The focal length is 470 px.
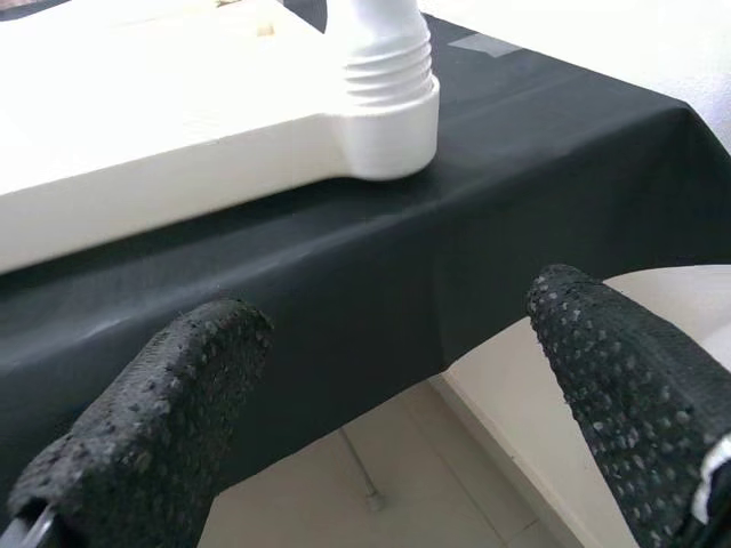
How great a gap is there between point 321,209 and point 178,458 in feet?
0.549

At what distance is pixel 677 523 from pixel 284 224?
184mm

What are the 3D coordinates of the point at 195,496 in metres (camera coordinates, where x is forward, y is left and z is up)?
(0.069, 0.026, -0.033)

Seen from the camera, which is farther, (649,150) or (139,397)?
(649,150)

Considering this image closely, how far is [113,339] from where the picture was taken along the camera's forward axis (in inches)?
7.02

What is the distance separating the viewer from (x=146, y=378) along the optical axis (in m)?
0.065

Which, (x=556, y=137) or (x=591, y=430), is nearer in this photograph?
(x=591, y=430)

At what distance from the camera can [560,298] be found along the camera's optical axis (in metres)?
0.089

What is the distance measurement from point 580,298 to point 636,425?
24mm

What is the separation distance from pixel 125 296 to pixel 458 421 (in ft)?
2.535

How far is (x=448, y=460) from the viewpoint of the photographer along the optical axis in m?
0.825

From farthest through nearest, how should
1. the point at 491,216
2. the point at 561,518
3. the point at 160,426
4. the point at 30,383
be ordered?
the point at 561,518, the point at 491,216, the point at 30,383, the point at 160,426

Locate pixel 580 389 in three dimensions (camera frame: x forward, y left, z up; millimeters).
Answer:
(82, -38, -21)

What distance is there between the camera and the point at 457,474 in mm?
812

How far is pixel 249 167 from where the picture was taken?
0.225 meters

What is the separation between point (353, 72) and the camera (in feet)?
0.677

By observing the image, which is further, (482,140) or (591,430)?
(482,140)

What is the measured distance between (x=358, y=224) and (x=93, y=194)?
11.9cm

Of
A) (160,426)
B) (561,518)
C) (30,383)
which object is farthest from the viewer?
(561,518)

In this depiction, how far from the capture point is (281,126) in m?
0.220

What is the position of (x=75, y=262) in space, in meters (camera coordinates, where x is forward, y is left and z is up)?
(0.208, 0.133, 0.005)

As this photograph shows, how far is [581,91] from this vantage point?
290mm

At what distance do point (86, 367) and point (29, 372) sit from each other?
1.8cm
